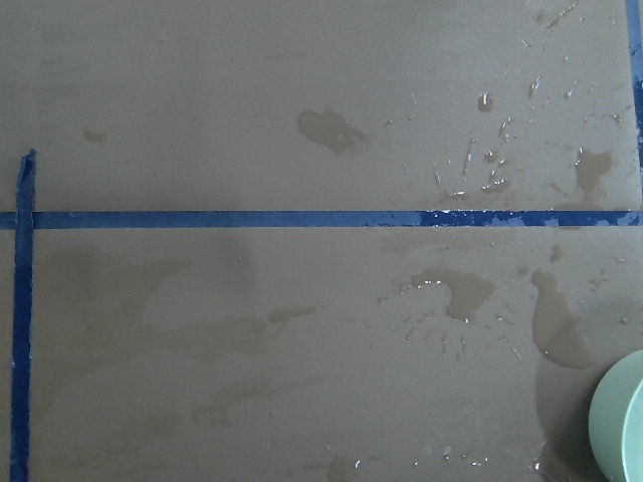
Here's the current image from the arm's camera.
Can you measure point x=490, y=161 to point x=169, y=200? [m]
About 0.205 meters

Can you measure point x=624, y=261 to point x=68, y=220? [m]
About 0.353 meters

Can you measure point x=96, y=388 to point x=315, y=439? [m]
About 0.130 meters

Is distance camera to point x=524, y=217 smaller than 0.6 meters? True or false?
True

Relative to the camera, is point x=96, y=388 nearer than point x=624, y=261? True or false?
True

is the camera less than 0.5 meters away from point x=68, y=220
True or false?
True

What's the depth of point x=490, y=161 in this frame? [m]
About 0.305 meters

